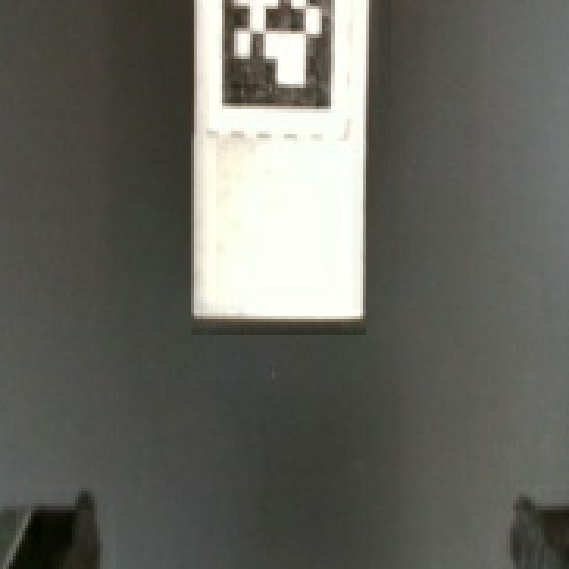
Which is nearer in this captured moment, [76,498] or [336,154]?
[336,154]

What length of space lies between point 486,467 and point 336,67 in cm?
7.1

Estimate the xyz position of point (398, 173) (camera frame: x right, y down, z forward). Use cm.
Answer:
(2.7, -1.5, 11.9)

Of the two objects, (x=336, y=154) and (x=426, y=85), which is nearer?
(x=336, y=154)

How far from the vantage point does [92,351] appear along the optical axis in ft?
0.382

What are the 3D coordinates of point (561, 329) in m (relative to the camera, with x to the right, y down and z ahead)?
(0.068, 0.006, 0.123)

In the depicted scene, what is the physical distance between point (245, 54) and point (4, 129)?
0.211 feet

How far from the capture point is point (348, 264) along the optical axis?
8.9cm

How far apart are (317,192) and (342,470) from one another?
48mm

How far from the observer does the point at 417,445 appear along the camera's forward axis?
0.122 meters

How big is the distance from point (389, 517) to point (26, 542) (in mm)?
82

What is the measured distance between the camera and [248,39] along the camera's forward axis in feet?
0.285

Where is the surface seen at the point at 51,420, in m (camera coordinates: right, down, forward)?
(-0.055, 0.018, 0.116)

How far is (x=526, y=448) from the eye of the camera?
12.4 cm

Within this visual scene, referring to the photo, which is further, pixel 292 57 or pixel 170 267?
pixel 170 267

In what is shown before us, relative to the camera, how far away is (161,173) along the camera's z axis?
0.381 ft

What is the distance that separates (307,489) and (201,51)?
0.065 m

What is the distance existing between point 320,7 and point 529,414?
0.079 metres

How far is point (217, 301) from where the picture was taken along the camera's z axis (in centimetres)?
8.8

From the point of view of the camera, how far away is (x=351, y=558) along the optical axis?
12.2 cm

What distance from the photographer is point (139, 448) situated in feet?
0.386
